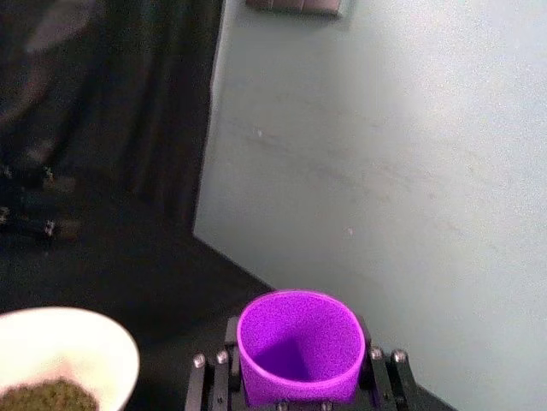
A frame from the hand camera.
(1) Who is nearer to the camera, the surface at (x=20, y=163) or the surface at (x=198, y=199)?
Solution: surface at (x=20, y=163)
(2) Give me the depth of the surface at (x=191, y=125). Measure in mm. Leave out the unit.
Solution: 926
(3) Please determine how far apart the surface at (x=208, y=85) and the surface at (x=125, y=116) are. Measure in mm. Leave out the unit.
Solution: 236
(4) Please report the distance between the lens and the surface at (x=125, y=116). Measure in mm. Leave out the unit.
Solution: 844
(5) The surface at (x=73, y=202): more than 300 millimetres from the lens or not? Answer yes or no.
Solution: Yes.
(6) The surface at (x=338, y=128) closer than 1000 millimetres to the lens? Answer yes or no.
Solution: Yes.
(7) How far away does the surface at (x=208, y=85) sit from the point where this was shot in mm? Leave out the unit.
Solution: 920
